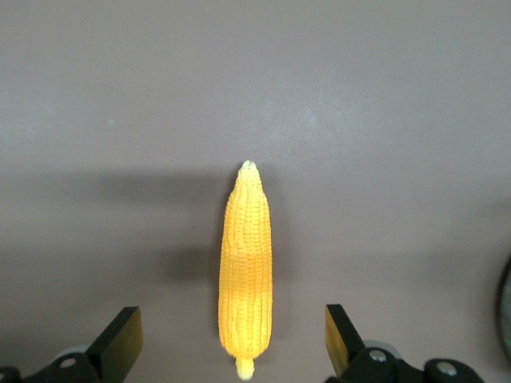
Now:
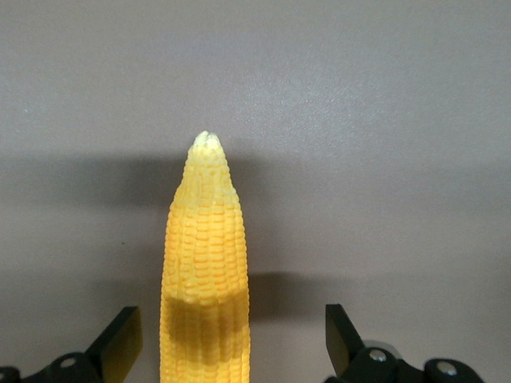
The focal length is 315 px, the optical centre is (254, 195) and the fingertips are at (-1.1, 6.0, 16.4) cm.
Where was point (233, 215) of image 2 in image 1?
[265, 208]
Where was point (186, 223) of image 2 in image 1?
[238, 212]
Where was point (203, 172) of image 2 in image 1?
[248, 184]
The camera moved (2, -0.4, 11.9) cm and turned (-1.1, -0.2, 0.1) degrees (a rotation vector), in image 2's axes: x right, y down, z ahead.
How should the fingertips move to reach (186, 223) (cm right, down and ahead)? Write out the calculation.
In image 1: (238, 212)
Lens distortion: small
Corrected for the turn = (238, 212) rotated by (1.1, 0.2, -0.1) degrees = (239, 206)
Disparity in x = 239 - 186 = 53 px
Pixels from centre = 239 - 254 = -15 px
Depth = (focal length · move right - pixels from centre · move ahead) / disparity = (315 · 2 - (-15) · 11.9) / 53 = (630 - (-178.5)) / 53 = 808.5 / 53 = 15.3 cm
Right of the camera = (x - centre x) · depth / focal length = (186 - 254) · 15.3 / 315 = -3.3 cm
Down from the camera = (y - centre y) · depth / focal length = (223 - 195) · 15.3 / 315 = 1.4 cm
Offset = (right, down, depth) - fingertips = (-3.3, 1.4, 15.3) - (-1.1, 6.0, 16.4) = (-2.2, -4.6, -1.1) cm
Between the fingers? no
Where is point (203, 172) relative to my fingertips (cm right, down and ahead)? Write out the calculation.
In image 1: (248, 184)
Lens distortion: small
Corrected for the turn = (248, 184) rotated by (1.1, 0.2, -0.1) degrees = (249, 178)
Disparity in x = 249 - 203 = 46 px
Pixels from centre = 249 - 254 = -5 px
Depth = (focal length · move right - pixels from centre · move ahead) / disparity = (315 · 2 - (-5) · 11.9) / 46 = (630 - (-59.5)) / 46 = 689.5 / 46 = 15.0 cm
Right of the camera = (x - centre x) · depth / focal length = (203 - 254) · 15.0 / 315 = -2.4 cm
Down from the camera = (y - centre y) · depth / focal length = (172 - 195) · 15.0 / 315 = -1.1 cm
Offset = (right, down, depth) - fingertips = (-2.4, -1.1, 15.0) - (-1.1, 6.0, 16.4) = (-1.3, -7.1, -1.4) cm
Between the fingers? no
